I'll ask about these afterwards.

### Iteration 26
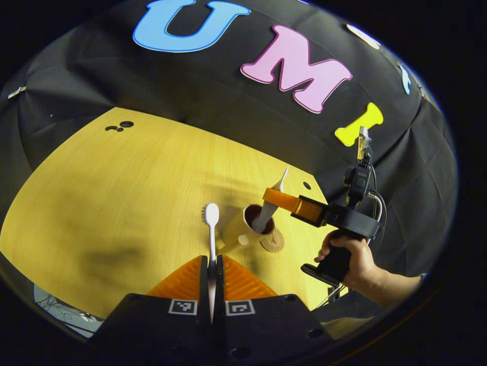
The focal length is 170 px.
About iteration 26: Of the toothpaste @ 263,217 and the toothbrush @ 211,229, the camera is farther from the toothpaste.
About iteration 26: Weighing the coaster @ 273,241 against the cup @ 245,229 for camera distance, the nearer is the cup.

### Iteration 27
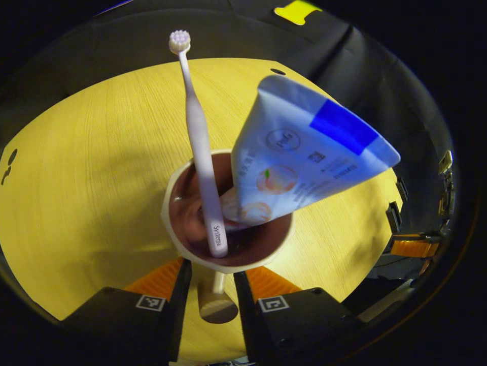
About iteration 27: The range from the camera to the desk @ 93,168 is 5.5 inches.
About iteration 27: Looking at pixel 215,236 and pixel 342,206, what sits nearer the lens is pixel 215,236.

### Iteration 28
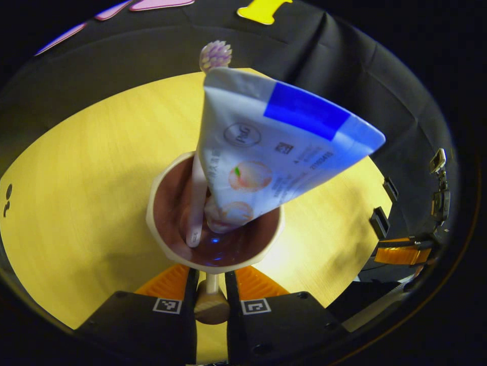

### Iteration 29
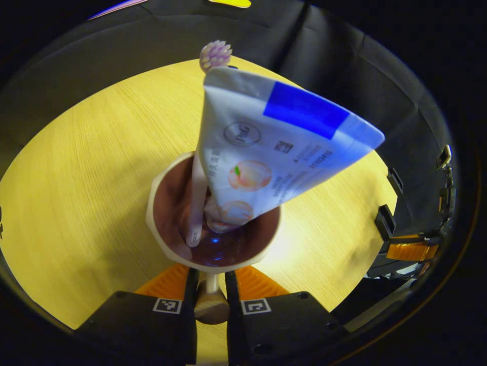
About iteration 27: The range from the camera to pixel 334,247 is 8.0 inches.
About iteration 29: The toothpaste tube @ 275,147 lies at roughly 2.0 inches from the camera.
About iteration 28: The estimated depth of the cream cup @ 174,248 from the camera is 3.0 inches.
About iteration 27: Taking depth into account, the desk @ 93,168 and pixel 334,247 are 14.3 inches apart.
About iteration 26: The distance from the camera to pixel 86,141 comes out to 11.2 inches.
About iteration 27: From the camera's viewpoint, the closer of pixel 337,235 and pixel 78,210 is pixel 78,210.
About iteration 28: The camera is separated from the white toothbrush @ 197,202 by 3.7 inches.
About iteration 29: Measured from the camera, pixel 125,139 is 7.6 inches away.
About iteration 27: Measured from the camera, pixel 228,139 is 8.6 inches away.
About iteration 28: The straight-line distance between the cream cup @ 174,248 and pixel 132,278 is 5.7 inches.
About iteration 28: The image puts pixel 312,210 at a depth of 10.1 inches.
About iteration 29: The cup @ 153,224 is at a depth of 2.7 inches.
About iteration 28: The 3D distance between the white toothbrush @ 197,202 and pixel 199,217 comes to 0.5 inches.
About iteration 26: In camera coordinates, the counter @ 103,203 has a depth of 9.1 inches.
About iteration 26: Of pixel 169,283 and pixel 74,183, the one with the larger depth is pixel 74,183.
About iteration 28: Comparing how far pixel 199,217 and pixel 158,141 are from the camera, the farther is pixel 158,141.
